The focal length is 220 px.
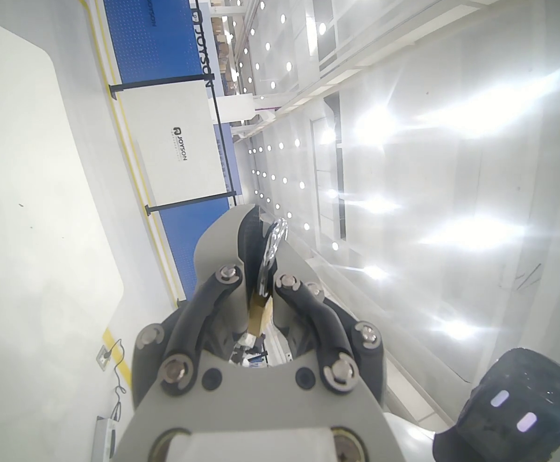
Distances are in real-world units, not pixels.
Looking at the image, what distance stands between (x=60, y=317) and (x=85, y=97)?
2335 mm

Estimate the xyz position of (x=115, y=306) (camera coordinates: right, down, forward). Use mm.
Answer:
(-425, 195, 541)

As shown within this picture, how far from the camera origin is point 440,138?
356.5 cm

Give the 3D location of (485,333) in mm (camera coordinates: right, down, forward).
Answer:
(3365, 1680, 3619)

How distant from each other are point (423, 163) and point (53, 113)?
474.0 cm

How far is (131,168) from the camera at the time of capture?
2.567m

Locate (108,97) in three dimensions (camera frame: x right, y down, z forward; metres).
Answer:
(-1.898, -1.476, 2.234)

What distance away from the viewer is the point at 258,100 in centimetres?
730.4

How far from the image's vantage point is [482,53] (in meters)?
2.681

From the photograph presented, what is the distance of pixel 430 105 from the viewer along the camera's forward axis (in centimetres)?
356.6

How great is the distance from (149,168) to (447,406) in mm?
7150

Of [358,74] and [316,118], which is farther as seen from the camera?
[316,118]

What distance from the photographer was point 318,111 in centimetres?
661.5

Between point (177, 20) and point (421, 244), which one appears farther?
point (421, 244)

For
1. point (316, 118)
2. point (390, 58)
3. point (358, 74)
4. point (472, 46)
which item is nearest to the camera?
point (472, 46)

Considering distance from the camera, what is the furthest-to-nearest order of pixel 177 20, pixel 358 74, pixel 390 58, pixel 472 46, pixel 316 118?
1. pixel 316 118
2. pixel 358 74
3. pixel 390 58
4. pixel 472 46
5. pixel 177 20

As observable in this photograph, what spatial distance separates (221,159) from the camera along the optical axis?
9.447 ft

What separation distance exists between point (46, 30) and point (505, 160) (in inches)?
191.13

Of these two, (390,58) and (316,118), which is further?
(316,118)

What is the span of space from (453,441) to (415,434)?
7.3 centimetres

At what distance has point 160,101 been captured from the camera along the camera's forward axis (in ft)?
8.014

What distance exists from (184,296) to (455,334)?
4897 mm

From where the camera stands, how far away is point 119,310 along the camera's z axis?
167.5cm
